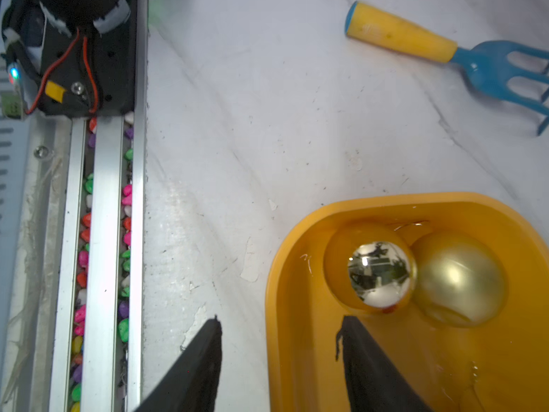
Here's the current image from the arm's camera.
Input: Please estimate the real-world length of the yellow handle, taking its longest visible dimension.
(A) 5.1cm
(B) 21.5cm
(C) 10.5cm
Output: C
Input: Depth of the shiny silver-gold ball at column 460, row 290 from the viewer?
(A) 9.0cm
(B) 14.2cm
(C) 22.6cm
(D) 36.0cm
Output: B
Input: depth of the yellow handle
(A) 10.7cm
(B) 21.6cm
Output: B
